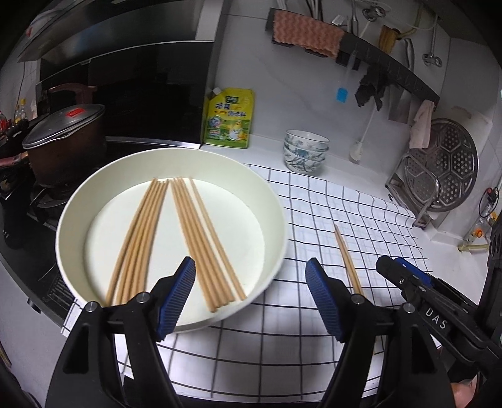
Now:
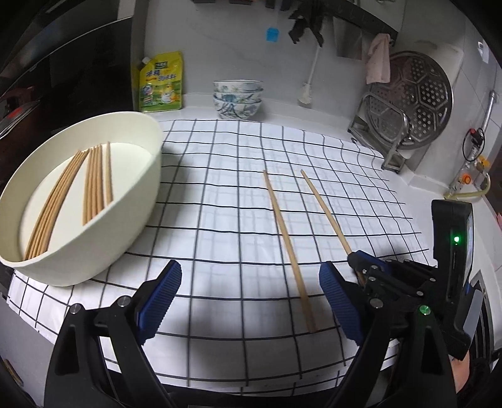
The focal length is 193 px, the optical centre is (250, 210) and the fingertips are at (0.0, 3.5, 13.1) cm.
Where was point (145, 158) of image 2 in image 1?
[240, 208]
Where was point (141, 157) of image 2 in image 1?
[233, 204]
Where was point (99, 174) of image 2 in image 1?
[195, 214]
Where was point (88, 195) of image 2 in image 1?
[190, 235]
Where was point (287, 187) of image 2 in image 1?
[351, 246]
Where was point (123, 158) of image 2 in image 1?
[215, 201]
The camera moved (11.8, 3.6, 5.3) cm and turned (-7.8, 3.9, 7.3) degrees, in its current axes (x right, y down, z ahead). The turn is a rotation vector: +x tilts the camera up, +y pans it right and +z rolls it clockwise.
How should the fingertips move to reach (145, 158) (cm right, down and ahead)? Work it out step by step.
Match in image 1: (240, 208)
Lens distortion: too large to triangulate
Depth by eye ≈ 24.8 cm
Right of the camera ≈ -15.7 cm
Down from the camera ≈ -7.7 cm
Offset = (right, down, depth) − fingertips = (-15.7, -7.7, 24.8) − (0.0, 3.5, 13.1) = (-15.7, -11.2, 11.7) cm
Between the fingers? no
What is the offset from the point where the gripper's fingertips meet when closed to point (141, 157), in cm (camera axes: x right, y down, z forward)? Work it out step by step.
Match in image 1: (233, 204)
Lens distortion: too large to triangulate
Depth by eye ≈ 24.9 cm
Right of the camera ≈ -16.6 cm
Down from the camera ≈ -8.1 cm
Offset = (right, down, depth) − fingertips = (-16.6, -8.1, 24.9) − (0.0, 3.5, 13.1) = (-16.6, -11.6, 11.8) cm
Between the fingers? no
